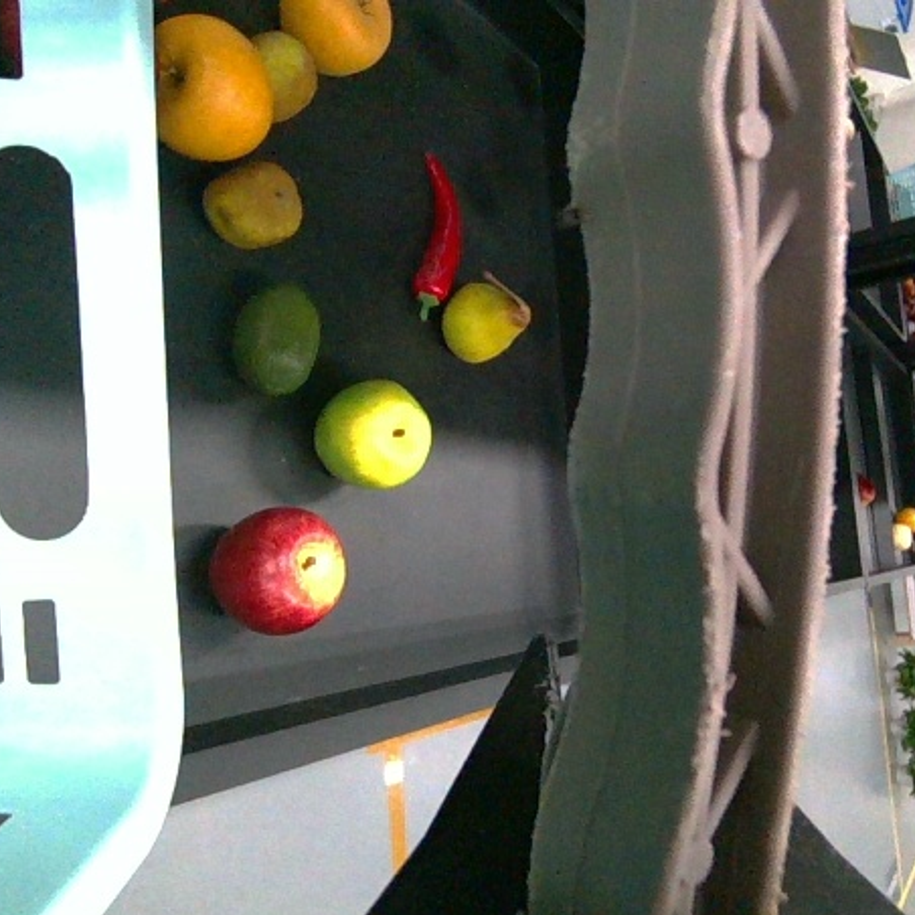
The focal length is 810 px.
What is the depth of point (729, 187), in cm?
6.4
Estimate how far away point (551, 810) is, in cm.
6.3
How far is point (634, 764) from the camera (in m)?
0.062
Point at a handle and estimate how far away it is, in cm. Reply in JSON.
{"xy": [681, 405], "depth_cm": 6.4}
